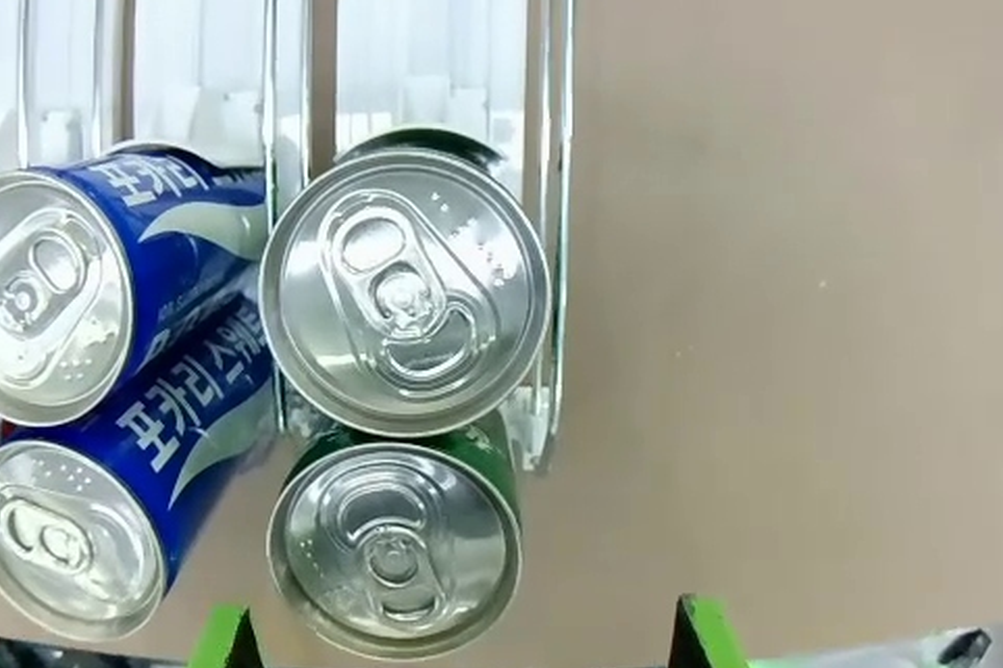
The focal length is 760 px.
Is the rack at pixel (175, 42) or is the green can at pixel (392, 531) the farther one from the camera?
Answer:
The rack is more distant.
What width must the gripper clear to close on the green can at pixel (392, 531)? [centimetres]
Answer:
Best guess: 5.0 cm.
